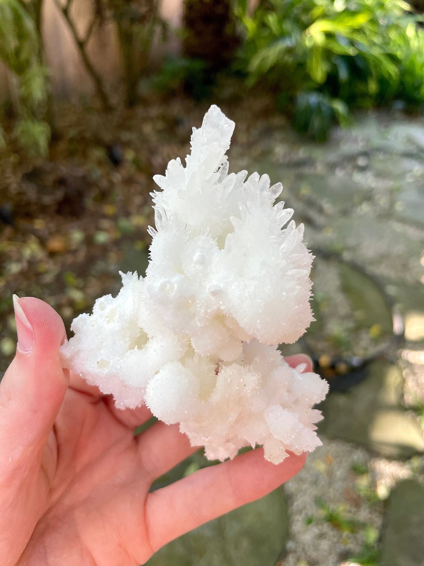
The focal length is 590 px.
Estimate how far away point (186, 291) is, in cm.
18.1
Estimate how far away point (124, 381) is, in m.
0.20
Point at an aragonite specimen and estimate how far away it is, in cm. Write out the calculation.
Position in the image: (211, 312)
Edges: (211, 108), (211, 457)
Span in the image = 457 - 108 = 349 px
Actual span ≈ 11.0 cm
Distance = focal length · actual span / span in the image = 590 · 11.0 / 349 = 18.6 cm
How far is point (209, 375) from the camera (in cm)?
19.6
